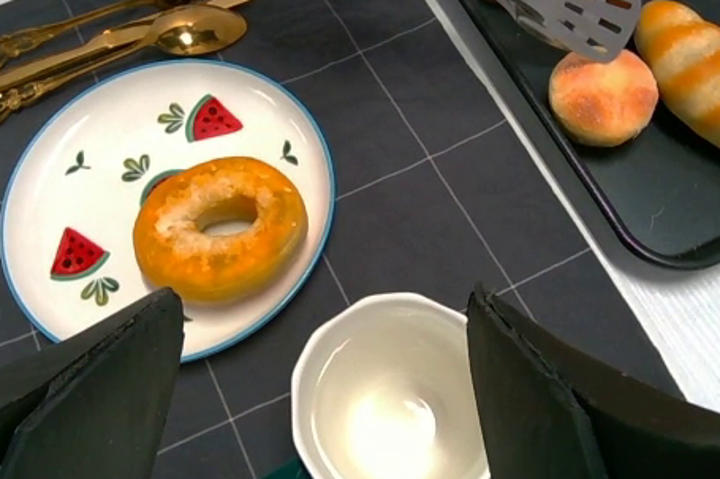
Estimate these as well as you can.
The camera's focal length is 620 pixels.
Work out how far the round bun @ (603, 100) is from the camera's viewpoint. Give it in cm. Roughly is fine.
About 36 cm.
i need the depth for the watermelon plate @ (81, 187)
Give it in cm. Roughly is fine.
About 40 cm.
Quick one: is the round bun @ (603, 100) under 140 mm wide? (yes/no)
Yes.
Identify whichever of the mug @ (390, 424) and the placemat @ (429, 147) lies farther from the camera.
The placemat.
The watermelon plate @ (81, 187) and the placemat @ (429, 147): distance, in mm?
About 225 mm.
